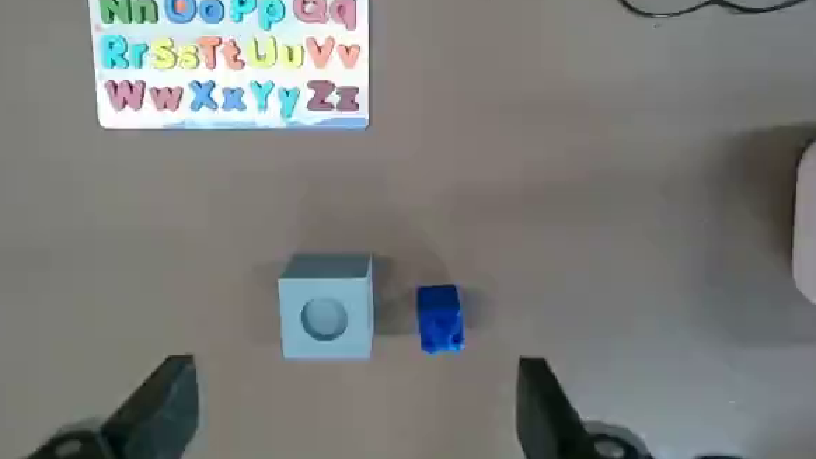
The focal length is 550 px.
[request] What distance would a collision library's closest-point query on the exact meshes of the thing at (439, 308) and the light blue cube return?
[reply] 0.046 meters.
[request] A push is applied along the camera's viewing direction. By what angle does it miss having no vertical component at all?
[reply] 75°.
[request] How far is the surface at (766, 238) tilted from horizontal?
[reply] 0°.
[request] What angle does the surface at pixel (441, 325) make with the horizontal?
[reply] 49°.
